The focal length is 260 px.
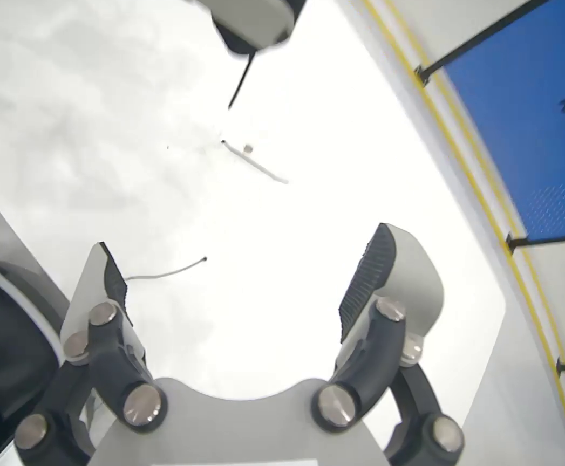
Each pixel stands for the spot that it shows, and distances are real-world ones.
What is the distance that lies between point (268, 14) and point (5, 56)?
0.888 ft

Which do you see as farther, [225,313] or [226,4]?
[225,313]

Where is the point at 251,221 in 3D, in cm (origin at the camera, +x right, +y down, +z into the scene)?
(-3.7, -1.0, 30.5)

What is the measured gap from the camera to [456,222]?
0.55 meters

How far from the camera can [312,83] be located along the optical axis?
0.40 m

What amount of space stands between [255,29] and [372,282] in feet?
0.41

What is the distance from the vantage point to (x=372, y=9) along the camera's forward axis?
1555 millimetres

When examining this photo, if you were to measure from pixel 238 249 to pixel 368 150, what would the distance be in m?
0.29

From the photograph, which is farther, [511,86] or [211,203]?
[511,86]

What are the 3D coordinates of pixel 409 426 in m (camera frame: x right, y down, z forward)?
(0.033, 0.050, 0.072)

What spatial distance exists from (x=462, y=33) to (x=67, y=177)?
2.00 meters

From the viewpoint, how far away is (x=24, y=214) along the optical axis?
0.623 feet

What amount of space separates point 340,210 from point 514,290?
2497 millimetres

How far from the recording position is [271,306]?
0.994 feet

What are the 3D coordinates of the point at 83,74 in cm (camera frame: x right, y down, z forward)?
(-20.0, -15.9, 22.6)

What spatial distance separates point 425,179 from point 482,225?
1925 mm

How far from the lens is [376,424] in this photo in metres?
0.36

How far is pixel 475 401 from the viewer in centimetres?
165.4

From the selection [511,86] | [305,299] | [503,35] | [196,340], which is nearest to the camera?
[196,340]

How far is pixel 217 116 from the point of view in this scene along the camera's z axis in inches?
11.82

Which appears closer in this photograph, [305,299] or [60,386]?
[60,386]

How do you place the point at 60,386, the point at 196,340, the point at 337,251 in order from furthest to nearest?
the point at 337,251 → the point at 196,340 → the point at 60,386

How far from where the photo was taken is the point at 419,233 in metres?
0.48
